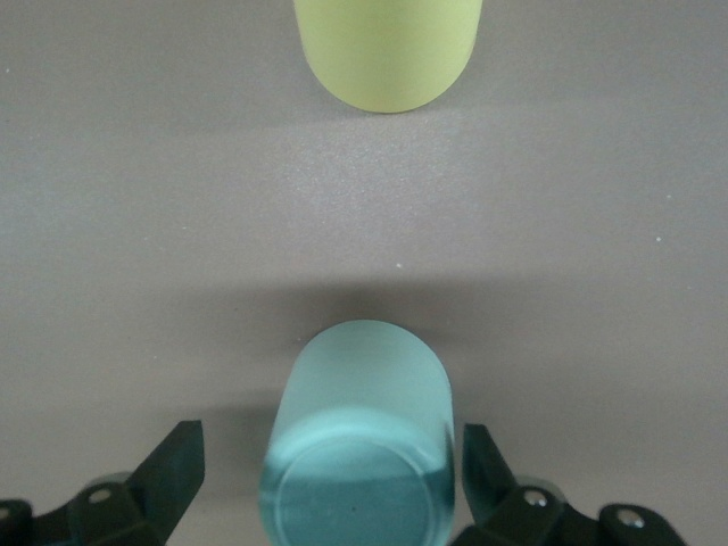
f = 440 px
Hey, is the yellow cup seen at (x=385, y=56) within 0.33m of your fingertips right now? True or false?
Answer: True
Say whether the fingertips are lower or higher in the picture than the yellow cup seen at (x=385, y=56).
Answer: Lower
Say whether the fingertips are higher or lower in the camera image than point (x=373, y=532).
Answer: Higher
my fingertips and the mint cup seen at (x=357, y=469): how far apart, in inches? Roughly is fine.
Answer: 2in
